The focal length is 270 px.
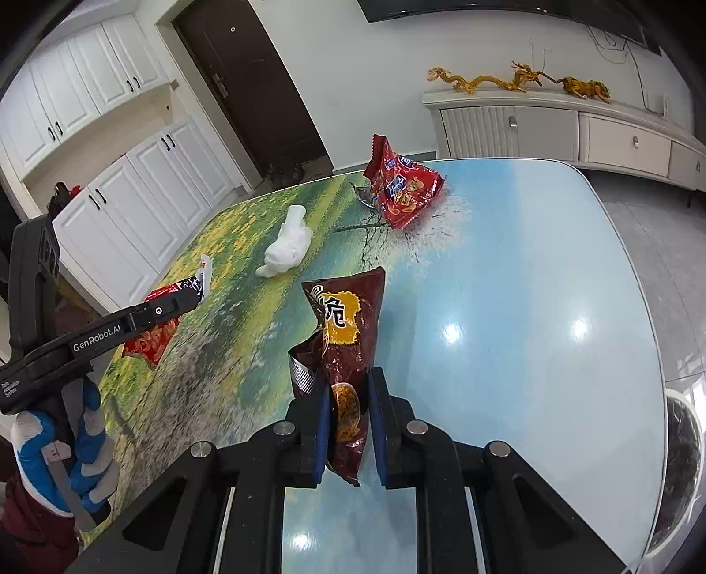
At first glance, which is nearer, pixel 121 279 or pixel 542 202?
pixel 542 202

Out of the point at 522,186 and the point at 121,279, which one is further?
the point at 121,279

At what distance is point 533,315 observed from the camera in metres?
0.13

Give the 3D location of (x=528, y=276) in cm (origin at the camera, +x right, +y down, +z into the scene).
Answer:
(11.4, -2.0, 14.3)

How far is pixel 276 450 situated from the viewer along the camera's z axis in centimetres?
6.7

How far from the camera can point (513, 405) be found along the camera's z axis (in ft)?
0.34

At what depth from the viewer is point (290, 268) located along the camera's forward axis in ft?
0.78

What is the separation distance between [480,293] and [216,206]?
231.1cm

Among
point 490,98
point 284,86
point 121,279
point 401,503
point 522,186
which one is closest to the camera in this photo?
point 401,503

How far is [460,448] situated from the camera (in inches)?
2.79

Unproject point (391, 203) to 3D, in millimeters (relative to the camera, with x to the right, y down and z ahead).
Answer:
(35, -85, 208)

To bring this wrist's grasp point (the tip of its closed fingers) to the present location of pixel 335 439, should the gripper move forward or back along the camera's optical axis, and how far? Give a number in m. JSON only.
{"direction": "back", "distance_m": 0.030}

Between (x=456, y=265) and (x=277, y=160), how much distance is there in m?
2.38

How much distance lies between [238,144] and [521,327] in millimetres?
2510

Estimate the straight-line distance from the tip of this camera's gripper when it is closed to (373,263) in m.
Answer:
0.10

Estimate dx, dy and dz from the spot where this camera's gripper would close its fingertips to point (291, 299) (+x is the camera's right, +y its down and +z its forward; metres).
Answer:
(-0.046, -0.043, 0.082)

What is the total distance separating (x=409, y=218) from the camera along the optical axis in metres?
0.20

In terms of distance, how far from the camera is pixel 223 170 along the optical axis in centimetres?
197.9

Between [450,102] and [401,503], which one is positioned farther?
[450,102]

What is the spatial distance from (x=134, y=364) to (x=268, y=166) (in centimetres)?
234.5

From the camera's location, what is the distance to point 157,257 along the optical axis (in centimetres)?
150.3

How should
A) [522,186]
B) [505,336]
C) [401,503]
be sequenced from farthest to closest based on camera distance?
[522,186], [505,336], [401,503]

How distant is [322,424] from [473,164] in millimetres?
293

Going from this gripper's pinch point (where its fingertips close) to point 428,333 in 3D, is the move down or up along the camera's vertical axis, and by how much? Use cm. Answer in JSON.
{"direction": "up", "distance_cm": 2.2}

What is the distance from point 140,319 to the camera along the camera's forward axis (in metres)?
0.14

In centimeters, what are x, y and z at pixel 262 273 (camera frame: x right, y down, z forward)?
(-7.7, -3.0, 23.2)

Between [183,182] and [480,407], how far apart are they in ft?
7.37
